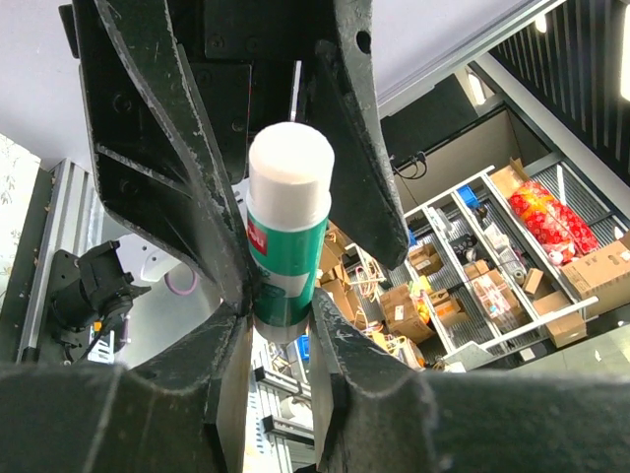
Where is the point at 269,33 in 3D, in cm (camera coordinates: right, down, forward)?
(-1.7, -7.5, 15.6)

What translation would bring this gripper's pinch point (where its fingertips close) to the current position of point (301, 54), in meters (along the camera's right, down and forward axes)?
(0.007, -0.090, 0.014)

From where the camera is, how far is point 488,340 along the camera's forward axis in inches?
143.80

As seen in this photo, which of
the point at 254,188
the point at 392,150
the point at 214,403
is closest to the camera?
the point at 214,403

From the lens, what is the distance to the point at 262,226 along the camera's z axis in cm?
9.6

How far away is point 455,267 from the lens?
13.220 feet

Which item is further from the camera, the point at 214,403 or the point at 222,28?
the point at 222,28

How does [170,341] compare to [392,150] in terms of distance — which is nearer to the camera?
[170,341]

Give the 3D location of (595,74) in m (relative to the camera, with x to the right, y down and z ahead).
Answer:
(2.326, -1.349, 3.682)

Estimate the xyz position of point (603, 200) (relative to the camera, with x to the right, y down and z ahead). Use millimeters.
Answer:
(2652, -329, 4065)

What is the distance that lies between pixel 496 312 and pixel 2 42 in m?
3.769

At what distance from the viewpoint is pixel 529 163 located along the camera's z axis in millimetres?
4506

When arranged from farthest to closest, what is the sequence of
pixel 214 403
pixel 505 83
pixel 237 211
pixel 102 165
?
pixel 505 83, pixel 102 165, pixel 237 211, pixel 214 403

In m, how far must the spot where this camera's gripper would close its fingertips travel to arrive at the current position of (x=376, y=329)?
3.898

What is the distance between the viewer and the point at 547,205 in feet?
13.022

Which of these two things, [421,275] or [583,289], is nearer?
[583,289]

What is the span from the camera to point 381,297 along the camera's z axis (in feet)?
13.831

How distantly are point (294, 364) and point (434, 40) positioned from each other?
81.5 cm

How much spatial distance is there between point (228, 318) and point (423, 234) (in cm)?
451.8

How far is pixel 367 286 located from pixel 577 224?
1905mm

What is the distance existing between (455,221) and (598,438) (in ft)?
14.951

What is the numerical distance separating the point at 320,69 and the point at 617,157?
15.812ft

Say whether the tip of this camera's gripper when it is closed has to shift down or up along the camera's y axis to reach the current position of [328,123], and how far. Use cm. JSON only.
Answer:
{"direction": "up", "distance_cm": 6.1}

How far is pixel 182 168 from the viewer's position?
122 millimetres

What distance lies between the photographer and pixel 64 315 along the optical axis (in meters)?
0.552

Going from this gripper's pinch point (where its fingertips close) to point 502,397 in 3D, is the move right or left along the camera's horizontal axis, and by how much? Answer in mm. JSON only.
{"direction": "right", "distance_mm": 27}

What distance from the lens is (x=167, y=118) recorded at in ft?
0.362
